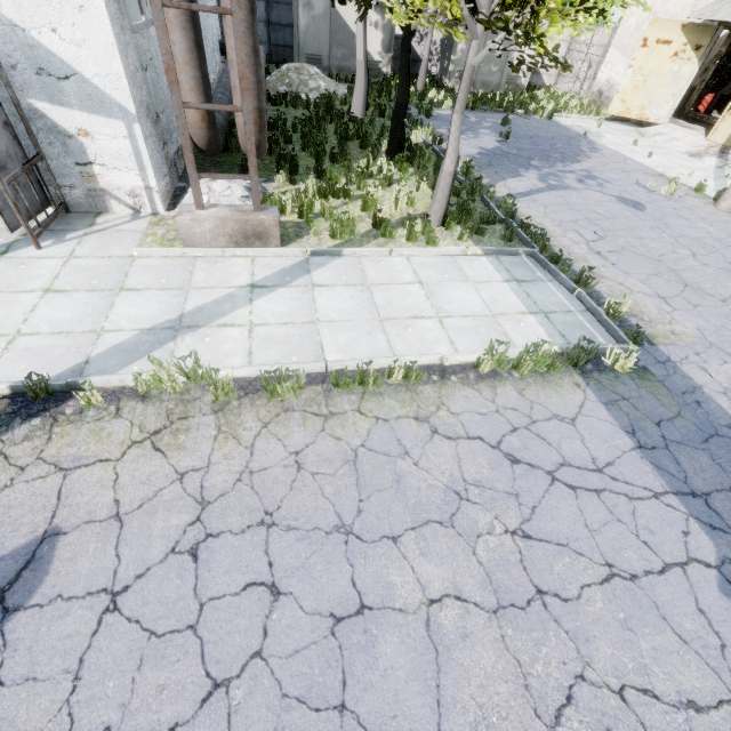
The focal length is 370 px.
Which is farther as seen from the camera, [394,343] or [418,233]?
[418,233]

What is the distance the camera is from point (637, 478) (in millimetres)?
4281

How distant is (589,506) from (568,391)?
1737 mm

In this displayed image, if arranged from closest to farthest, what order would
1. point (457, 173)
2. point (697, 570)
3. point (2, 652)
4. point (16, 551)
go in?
point (2, 652) < point (16, 551) < point (697, 570) < point (457, 173)

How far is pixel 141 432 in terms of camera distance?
13.3 ft

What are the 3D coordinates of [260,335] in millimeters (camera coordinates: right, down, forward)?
(-1527, -442, 5340)

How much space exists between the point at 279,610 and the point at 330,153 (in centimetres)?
1138

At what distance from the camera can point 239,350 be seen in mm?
5082

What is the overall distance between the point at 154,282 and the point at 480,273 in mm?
5872

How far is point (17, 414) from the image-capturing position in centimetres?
404

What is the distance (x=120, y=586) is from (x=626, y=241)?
11.5 m

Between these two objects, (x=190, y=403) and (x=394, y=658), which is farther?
(x=190, y=403)

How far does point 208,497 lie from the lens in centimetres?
362

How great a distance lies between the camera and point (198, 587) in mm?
3078

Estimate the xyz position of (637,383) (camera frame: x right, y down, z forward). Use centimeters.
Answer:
(406, 26, 545)

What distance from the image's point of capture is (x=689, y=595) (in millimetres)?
3430

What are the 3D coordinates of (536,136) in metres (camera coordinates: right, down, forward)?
(7.58, -10.16, 16.22)

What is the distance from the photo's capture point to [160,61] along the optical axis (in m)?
8.09

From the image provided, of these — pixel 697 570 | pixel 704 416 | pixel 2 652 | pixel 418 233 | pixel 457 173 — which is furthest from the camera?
pixel 457 173

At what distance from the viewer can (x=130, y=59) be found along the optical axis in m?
6.34

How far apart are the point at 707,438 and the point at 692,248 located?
6.96 metres

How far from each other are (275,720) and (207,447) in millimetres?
2409

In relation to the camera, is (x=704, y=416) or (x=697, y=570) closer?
(x=697, y=570)
